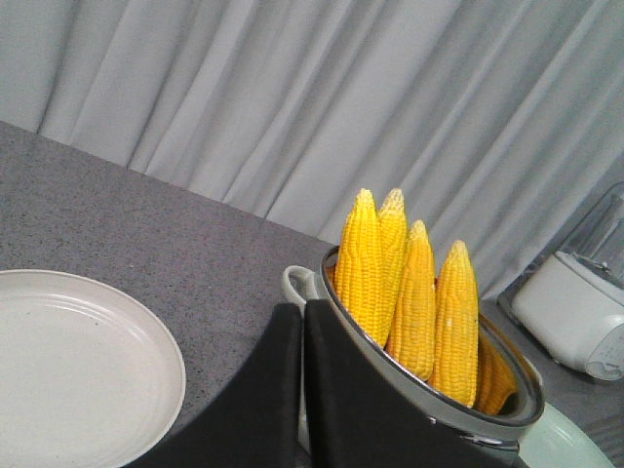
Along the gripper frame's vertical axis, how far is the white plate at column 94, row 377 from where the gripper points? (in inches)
7.3 inches down

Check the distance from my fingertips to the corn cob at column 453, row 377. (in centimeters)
About 41.7 centimeters

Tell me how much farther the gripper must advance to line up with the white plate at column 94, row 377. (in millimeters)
About 206 millimeters

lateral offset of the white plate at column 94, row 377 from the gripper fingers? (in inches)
6.2 inches to the left

